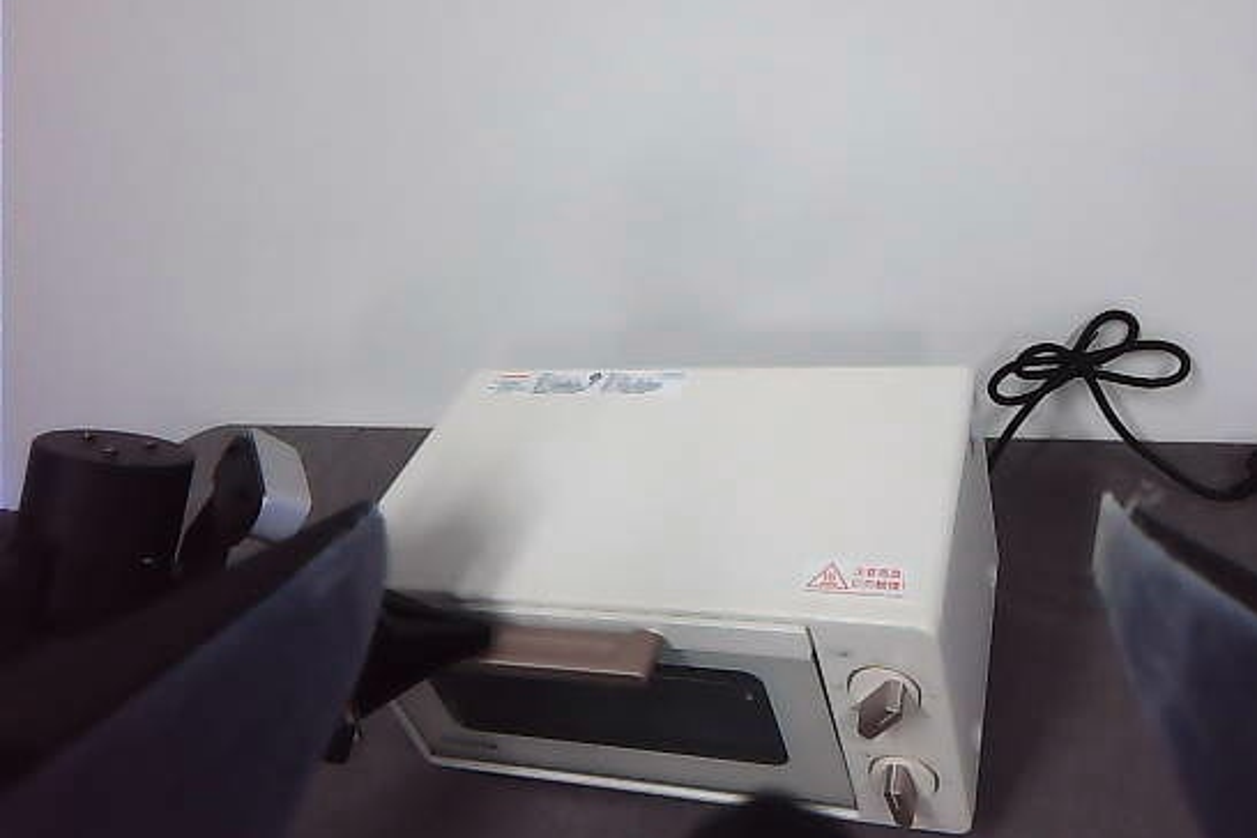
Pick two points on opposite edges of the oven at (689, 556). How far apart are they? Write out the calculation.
True size ≈ 26.3 cm
Endpoints: (689, 367), (689, 795)
Size in pixels = 795 - 367 = 428 px
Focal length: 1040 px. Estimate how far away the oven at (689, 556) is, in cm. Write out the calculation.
Depth = focal length · true size / size in pixels = 1040 · 26.3 / 428 = 63.9 cm
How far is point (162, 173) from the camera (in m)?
0.908
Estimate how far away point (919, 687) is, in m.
0.510
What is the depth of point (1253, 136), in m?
0.684
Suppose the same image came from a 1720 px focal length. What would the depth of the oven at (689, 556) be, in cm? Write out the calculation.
Depth = focal length · true size / size in pixels = 1720 · 26.3 / 428 = 105.7 cm
